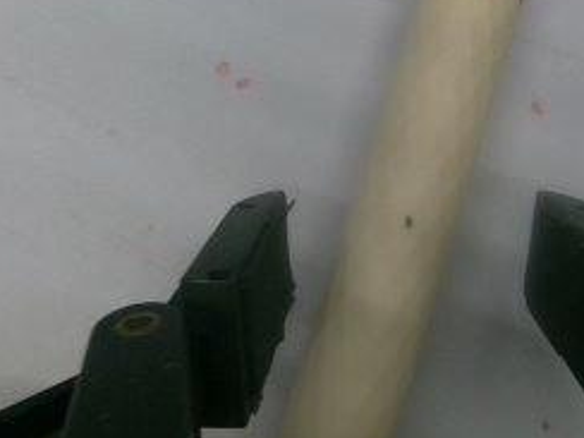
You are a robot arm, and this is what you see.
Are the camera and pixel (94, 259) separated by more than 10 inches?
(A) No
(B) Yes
A
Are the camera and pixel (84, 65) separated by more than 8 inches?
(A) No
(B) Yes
A
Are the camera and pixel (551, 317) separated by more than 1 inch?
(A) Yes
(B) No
A
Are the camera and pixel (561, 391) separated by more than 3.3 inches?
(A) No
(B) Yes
B
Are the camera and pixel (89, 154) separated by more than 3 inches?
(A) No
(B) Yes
B
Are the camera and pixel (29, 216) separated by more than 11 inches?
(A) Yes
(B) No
B
